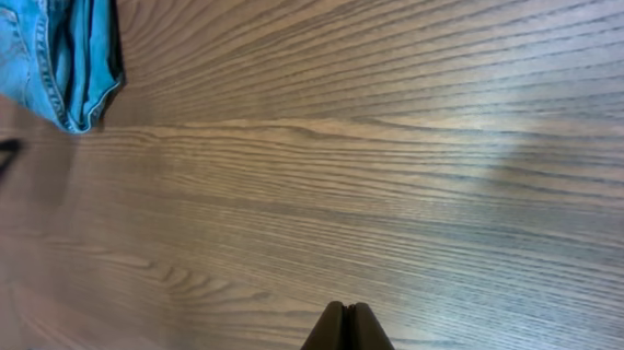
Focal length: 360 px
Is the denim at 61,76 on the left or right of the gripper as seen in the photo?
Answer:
Left
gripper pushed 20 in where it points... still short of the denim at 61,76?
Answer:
No
